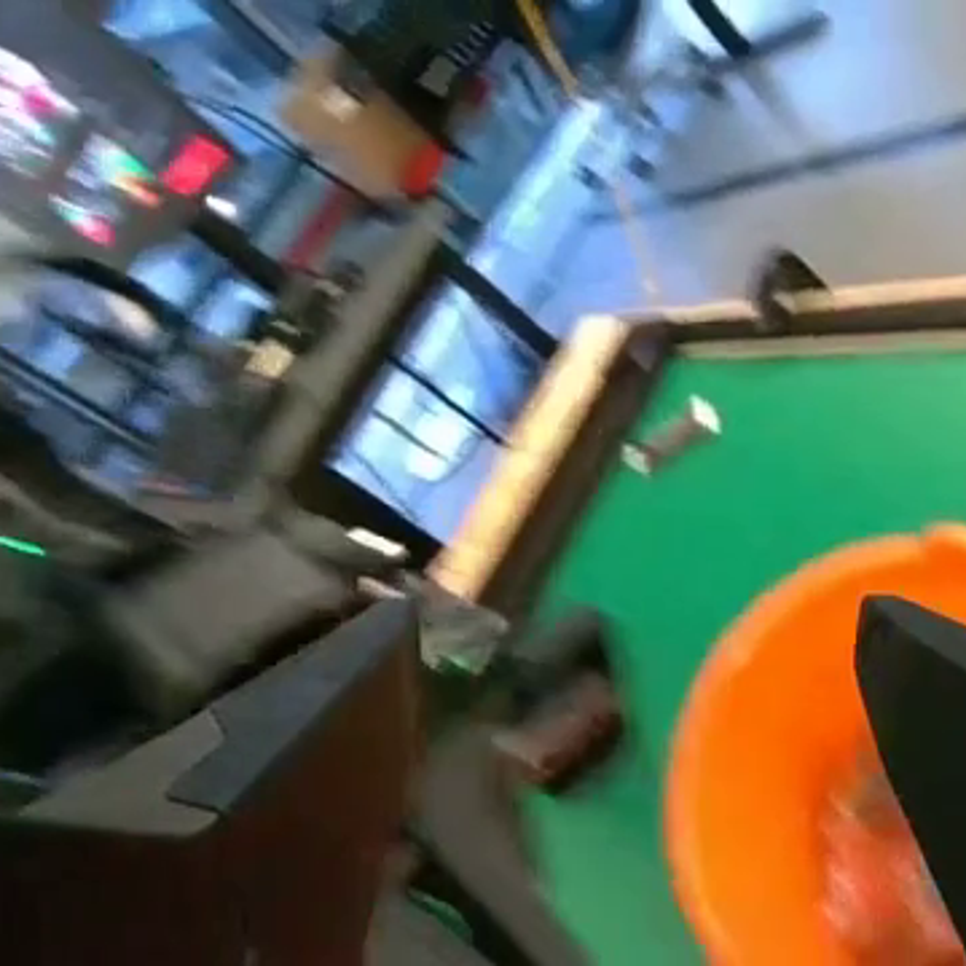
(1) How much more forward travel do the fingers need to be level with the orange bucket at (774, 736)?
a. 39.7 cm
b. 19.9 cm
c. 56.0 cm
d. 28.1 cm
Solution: b
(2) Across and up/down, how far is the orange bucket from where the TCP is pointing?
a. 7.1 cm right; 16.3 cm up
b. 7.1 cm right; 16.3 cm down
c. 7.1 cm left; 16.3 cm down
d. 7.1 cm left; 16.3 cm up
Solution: b
